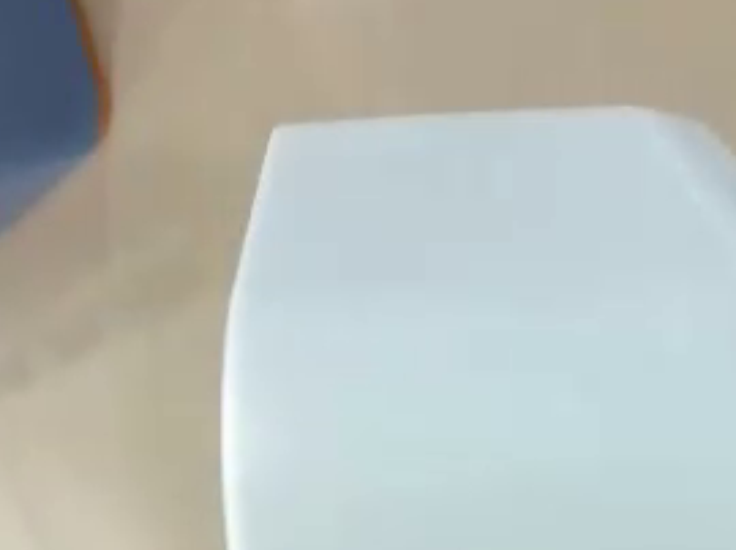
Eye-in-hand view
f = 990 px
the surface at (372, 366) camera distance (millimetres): 63
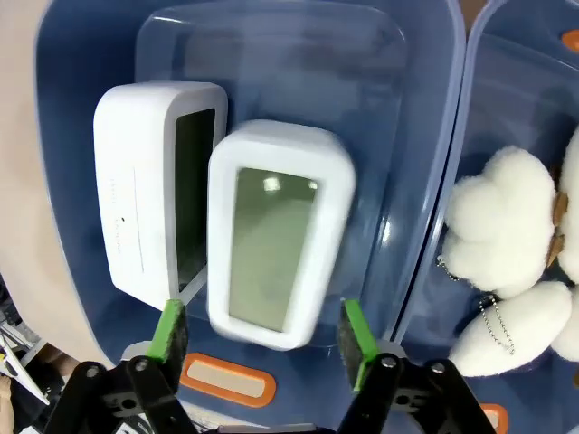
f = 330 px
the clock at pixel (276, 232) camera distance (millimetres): 173
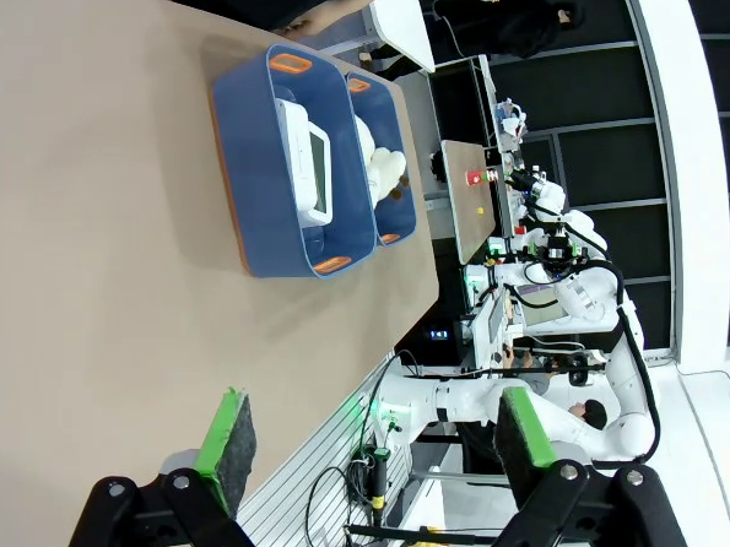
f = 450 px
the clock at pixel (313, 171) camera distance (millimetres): 522
